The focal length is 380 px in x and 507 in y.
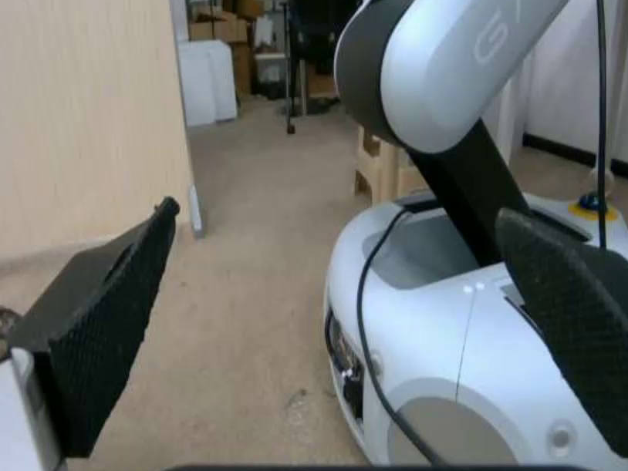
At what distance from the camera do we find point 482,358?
0.436 metres

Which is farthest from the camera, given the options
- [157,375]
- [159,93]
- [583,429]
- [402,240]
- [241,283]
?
[159,93]

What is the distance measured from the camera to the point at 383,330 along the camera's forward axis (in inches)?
20.48

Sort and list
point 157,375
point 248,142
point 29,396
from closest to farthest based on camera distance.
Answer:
point 29,396, point 157,375, point 248,142

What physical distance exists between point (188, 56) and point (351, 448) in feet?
8.642

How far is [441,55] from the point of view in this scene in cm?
39.9

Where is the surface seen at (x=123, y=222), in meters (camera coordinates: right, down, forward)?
(-0.685, -0.035, 1.340)

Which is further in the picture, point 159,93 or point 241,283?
point 159,93

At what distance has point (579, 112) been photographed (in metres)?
1.614

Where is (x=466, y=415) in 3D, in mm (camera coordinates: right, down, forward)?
(174, 154, 433)

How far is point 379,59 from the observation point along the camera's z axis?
45.0cm

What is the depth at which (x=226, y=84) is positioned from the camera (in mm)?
2876

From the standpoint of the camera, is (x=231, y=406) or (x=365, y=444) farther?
(x=231, y=406)

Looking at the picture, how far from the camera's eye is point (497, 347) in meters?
0.440

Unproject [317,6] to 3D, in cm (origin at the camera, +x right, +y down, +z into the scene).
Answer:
(1.9, -104.9, 227.8)

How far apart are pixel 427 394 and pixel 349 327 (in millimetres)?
156

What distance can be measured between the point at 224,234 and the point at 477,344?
1.017 m

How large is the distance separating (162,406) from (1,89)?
970 millimetres

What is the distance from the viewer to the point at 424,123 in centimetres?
42.5

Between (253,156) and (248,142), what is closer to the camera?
(253,156)

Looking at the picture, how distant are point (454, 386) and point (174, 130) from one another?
3.837 feet

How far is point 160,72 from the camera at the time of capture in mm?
1253

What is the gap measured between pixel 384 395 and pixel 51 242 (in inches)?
50.29
